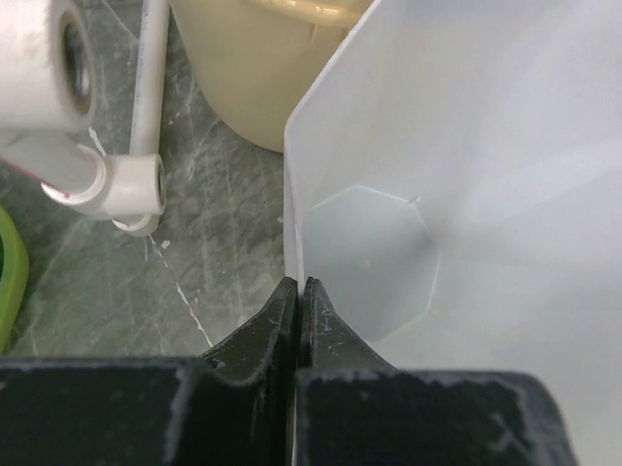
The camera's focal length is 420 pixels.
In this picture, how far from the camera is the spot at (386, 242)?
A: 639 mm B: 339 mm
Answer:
B
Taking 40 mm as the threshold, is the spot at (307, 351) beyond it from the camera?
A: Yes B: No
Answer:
A
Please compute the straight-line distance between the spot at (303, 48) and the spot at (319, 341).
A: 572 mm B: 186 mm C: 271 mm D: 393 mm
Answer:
B
